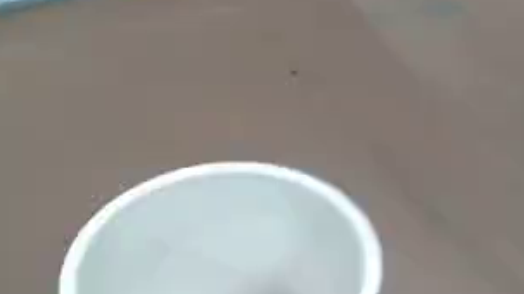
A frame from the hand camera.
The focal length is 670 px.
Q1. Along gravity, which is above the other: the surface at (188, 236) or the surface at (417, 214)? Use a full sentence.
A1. The one that's higher is the surface at (188, 236).

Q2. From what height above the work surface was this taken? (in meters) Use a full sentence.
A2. The lens's height over the work surface is 0.229 meters.

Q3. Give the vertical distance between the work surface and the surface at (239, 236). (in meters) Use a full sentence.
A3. Relative to the work surface, the height of the surface at (239, 236) is 0.060 meters.

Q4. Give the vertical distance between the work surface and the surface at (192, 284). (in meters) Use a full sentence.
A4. The surface at (192, 284) is 0.042 meters above the work surface.

